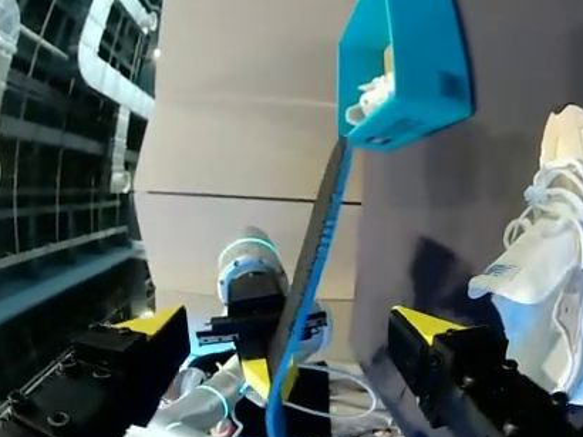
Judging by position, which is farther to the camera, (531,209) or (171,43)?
(171,43)

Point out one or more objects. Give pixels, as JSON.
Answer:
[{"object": "insole", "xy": [313, 252]}, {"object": "shoe", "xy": [569, 252]}]

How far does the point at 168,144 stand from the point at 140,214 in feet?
1.55

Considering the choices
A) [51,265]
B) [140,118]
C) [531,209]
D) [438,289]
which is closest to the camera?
[531,209]

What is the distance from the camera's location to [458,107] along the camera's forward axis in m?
0.38

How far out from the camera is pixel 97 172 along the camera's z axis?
6102 millimetres

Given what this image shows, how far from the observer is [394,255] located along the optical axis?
686 millimetres

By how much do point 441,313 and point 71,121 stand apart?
22.641 ft

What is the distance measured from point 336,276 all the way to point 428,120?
5.401ft

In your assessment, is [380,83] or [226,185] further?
[226,185]

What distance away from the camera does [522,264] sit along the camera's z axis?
146 mm

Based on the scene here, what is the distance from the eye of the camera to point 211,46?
1662 millimetres

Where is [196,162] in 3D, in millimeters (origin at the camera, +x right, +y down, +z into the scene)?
(-567, -328, 1709)

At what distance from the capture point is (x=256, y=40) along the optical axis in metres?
1.67

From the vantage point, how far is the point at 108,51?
4.99m

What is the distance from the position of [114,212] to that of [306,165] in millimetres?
7064

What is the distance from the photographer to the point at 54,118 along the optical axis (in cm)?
423.8

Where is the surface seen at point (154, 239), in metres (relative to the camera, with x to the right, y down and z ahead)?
(-0.885, 0.146, 1.791)
